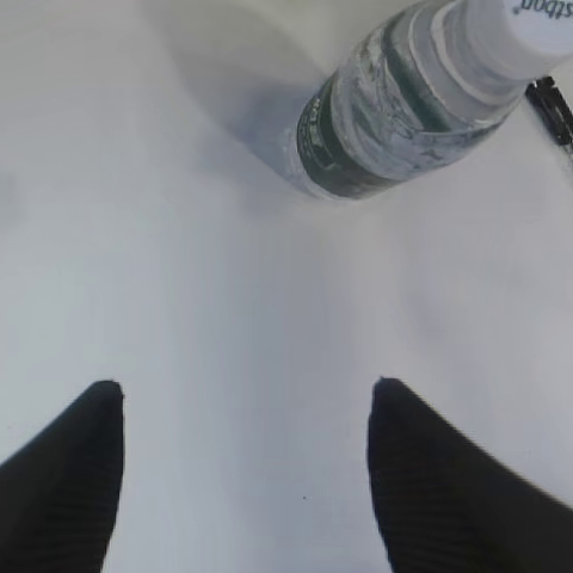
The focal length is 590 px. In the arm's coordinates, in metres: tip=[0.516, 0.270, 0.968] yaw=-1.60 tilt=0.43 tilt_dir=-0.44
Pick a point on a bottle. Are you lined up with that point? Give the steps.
Bottle: at (439, 76)
Where the gripper would land: (178, 336)
Offset right in the image: about 0.067 m
Offset up in the image: about 0.092 m
Image right, in the arm's axes = (cos(yaw), sin(yaw)) = (cos(-1.60), sin(-1.60)) = (-0.029, -1.000)
Image up, in the arm's axes = (-sin(yaw), cos(yaw)) = (1.000, -0.029)
Move = offset right * image right + offset up * image up = 0.067 * (-0.029, -1.000) + 0.092 * (1.000, -0.029) = (0.090, -0.070) m
Target = tip + move = (0.516, 0.270) + (0.090, -0.070) = (0.606, 0.200) m
Length of the move = sqrt(0.090^2 + (-0.070)^2) = 0.114 m
Lined up (within 0.02 m)? 0.114 >= 0.02, so no
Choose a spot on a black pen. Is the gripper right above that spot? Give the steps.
Black pen: at (542, 92)
Where the gripper would land: (178, 336)
Offset right in the image: about 0.205 m
Offset up in the image: about 0.138 m
Image right, in the arm's axes = (cos(yaw), sin(yaw)) = (cos(-1.60), sin(-1.60)) = (-0.029, -1.000)
Image up, in the arm's axes = (-sin(yaw), cos(yaw)) = (1.000, -0.029)
Move = offset right * image right + offset up * image up = 0.205 * (-0.029, -1.000) + 0.138 * (1.000, -0.029) = (0.132, -0.209) m
Target = tip + move = (0.516, 0.270) + (0.132, -0.209) = (0.648, 0.061) m
Length of the move = sqrt(0.132^2 + (-0.209)^2) = 0.247 m
Lined up (within 0.02 m)? 0.247 >= 0.02, so no
